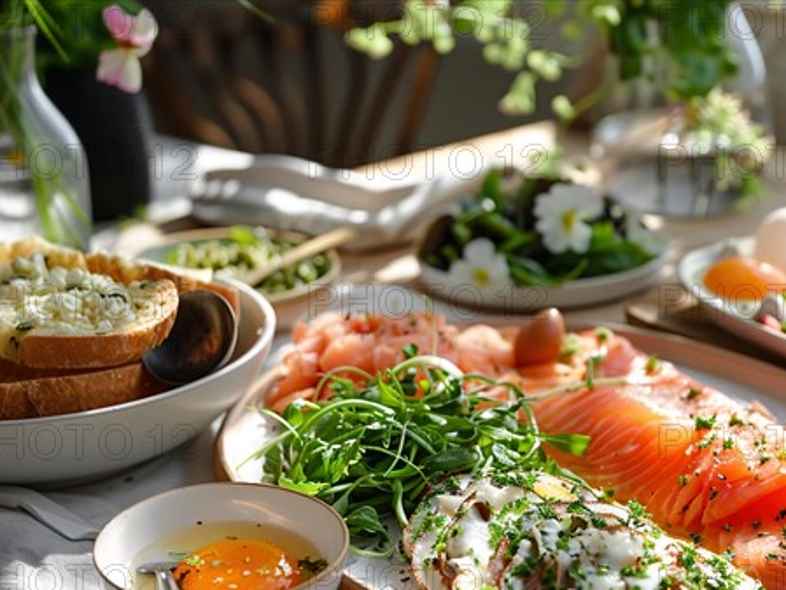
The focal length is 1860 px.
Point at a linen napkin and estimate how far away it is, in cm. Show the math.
Location: (331, 198)
Endpoints: (191, 198), (482, 174)
Span in pixels = √((482 - 191)² + (198 - 174)²) = 292 px
Physical span ≈ 21.6 cm
Depth = focal length × physical span / span in pixels = 1860 × 21.6 / 292 = 137.6 cm
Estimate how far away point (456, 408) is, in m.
1.01
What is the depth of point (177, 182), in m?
1.51
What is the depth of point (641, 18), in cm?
135.8
